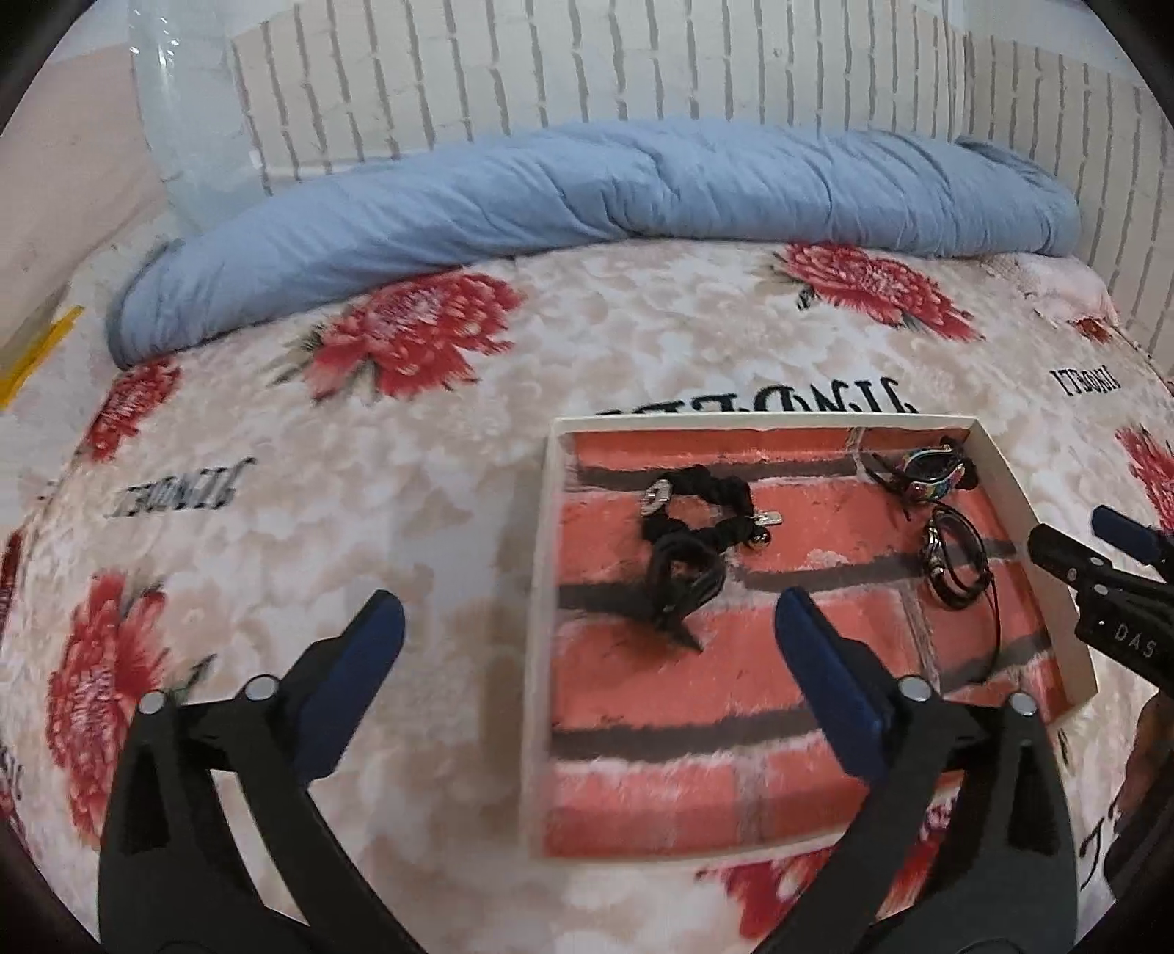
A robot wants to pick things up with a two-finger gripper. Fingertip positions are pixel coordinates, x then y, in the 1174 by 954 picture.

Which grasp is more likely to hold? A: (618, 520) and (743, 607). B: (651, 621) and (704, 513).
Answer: A

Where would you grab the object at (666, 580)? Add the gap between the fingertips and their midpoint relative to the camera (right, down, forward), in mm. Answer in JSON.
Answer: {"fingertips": [[638, 557], [740, 573]], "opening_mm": 54, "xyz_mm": [53, 51, 227]}

